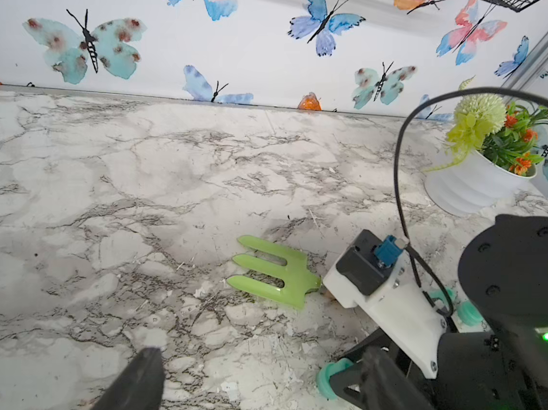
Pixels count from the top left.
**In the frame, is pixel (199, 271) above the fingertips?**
yes

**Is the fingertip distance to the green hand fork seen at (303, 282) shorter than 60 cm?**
yes

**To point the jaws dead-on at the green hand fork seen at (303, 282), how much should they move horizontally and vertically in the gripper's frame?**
5.3 cm to the right, 18.3 cm down

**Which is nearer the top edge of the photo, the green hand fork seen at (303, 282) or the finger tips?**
the green hand fork seen at (303, 282)

